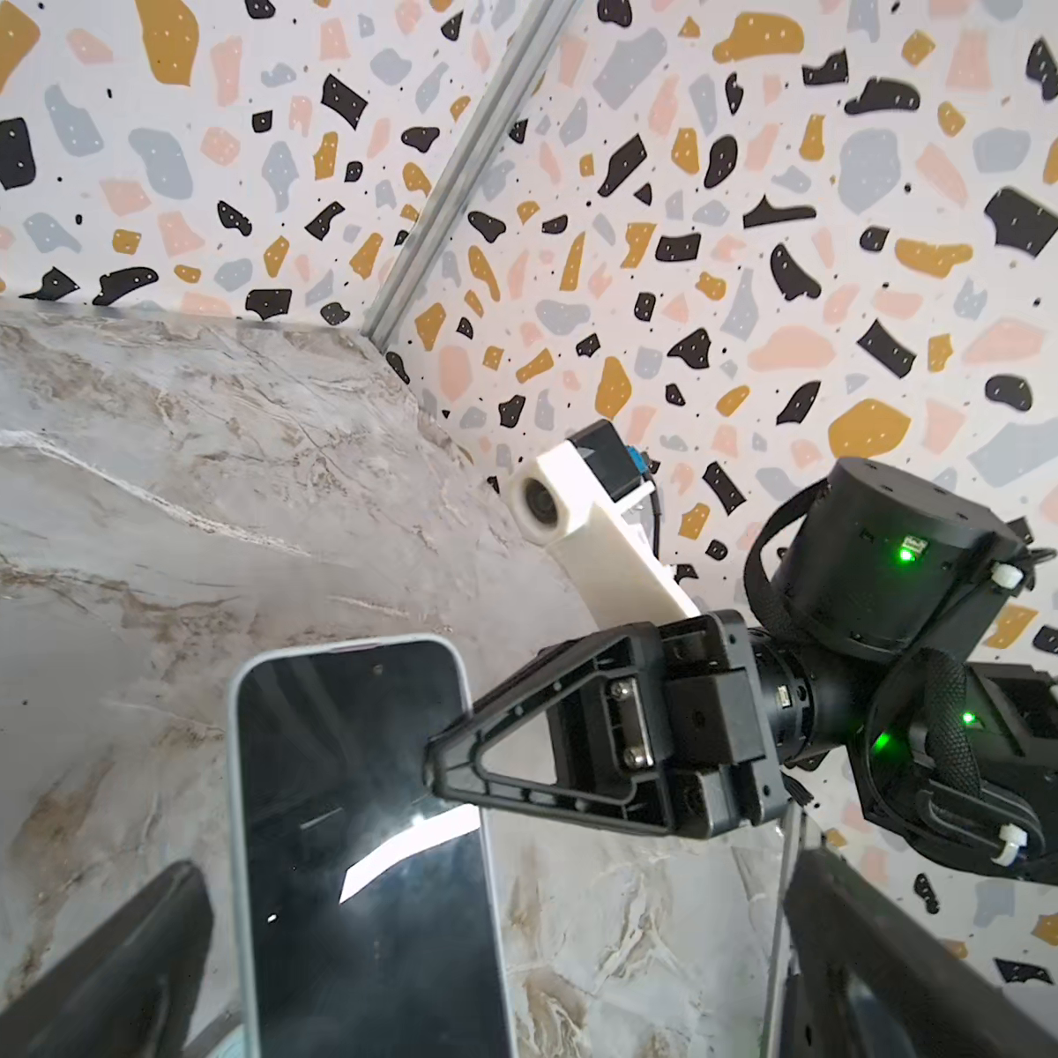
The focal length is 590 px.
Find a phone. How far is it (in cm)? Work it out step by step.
Position in the image: (366, 824)
Opposite edges: (233, 863), (490, 843)
Apparent size = √((490 − 233)² + (863 − 843)²) = 258 px
Real size ≈ 7.5 cm
Distance from the camera = focal length × real size ÷ apparent size = 590 × 7.5 ÷ 258 = 17.2 cm
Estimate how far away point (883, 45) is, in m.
0.51
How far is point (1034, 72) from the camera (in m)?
0.48
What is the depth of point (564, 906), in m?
0.39
